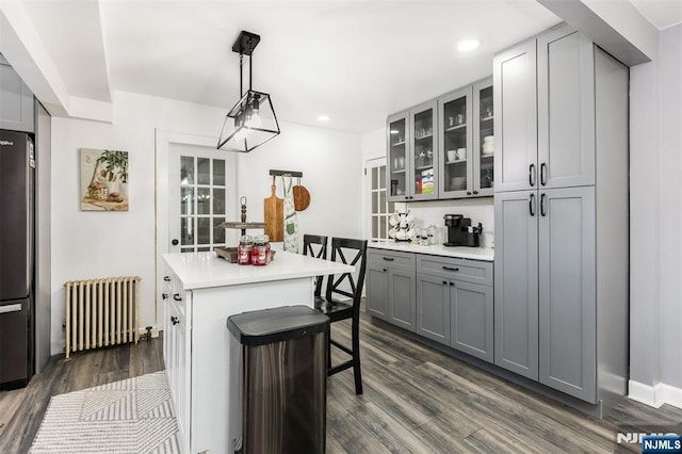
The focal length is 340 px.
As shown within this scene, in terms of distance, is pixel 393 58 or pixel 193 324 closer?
pixel 193 324

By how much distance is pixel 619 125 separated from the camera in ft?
7.23

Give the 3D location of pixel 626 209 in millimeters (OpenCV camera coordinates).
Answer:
(1879, -116, 2260)

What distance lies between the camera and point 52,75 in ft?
7.79

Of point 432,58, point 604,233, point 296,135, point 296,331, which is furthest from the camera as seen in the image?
point 296,135

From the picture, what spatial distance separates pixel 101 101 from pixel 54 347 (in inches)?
88.0

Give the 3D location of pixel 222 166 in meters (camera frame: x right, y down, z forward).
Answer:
(-1.38, -0.70, 3.99)

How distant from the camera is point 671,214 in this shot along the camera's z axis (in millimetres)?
2182

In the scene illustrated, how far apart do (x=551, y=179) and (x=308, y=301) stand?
1.74m

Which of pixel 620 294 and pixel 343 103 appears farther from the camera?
pixel 343 103

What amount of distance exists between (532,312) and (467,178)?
1.31m

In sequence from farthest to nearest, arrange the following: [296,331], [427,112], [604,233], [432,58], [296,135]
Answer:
[296,135] > [427,112] > [432,58] > [604,233] > [296,331]

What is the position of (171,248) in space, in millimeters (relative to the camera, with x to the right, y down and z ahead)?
(-1793, 230, 3615)

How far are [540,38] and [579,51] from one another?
0.96 ft

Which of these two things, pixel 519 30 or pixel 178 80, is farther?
pixel 178 80

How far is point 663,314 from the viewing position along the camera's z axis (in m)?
2.21

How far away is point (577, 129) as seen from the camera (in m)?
2.10

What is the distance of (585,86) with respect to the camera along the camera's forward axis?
2.06 m

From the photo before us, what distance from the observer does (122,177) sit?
10.8ft

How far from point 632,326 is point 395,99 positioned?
2736 mm

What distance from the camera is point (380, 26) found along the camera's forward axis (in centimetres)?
224

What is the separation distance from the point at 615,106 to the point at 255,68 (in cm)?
262

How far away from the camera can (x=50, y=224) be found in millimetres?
3018
